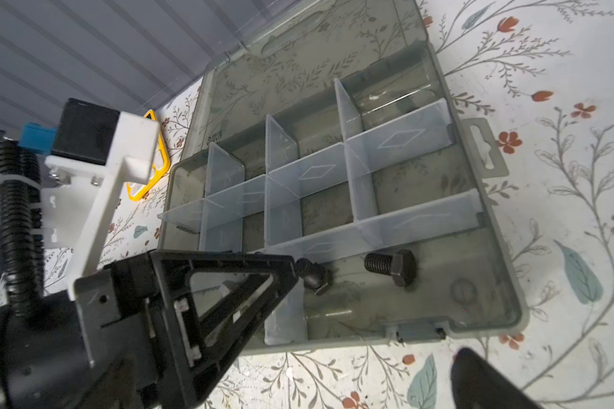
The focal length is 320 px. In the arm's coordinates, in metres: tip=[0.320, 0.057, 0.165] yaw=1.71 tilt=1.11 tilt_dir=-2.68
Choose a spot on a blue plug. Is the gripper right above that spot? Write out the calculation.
Blue plug: pixel (35, 138)
Where the gripper would land: (418, 377)
Gap right in the picture ~ -0.114 m
Gap up in the picture ~ 0.094 m
Picture right, in the arm's axes = (cos(yaw), sin(yaw)) = (cos(1.71), sin(1.71)) = (-0.139, 0.990)
Picture up, in the arm's axes = (-sin(yaw), cos(yaw)) = (-0.990, -0.139)
Move = gap right * picture right + gap up * picture up = -0.114 * (-0.139, 0.990) + 0.094 * (-0.990, -0.139) = (-0.077, -0.126) m
Target = tip + move = (0.320, 0.057) + (-0.077, -0.126) = (0.243, -0.069) m
Length of the move = sqrt((-0.077)**2 + (-0.126)**2) = 0.148 m
Lined up (within 0.02 m)? 0.148 >= 0.02, so no
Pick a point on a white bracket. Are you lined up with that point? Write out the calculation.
White bracket: pixel (112, 202)
Where the gripper would land: (418, 377)
Gap right in the picture ~ -0.088 m
Gap up in the picture ~ 0.067 m
Picture right, in the arm's axes = (cos(yaw), sin(yaw)) = (cos(1.71), sin(1.71)) = (-0.139, 0.990)
Picture up, in the arm's axes = (-sin(yaw), cos(yaw)) = (-0.990, -0.139)
Move = gap right * picture right + gap up * picture up = -0.088 * (-0.139, 0.990) + 0.067 * (-0.990, -0.139) = (-0.054, -0.096) m
Target = tip + move = (0.320, 0.057) + (-0.054, -0.096) = (0.266, -0.039) m
Length of the move = sqrt((-0.054)**2 + (-0.096)**2) = 0.110 m
Lined up (within 0.02 m)? 0.110 >= 0.02, so no
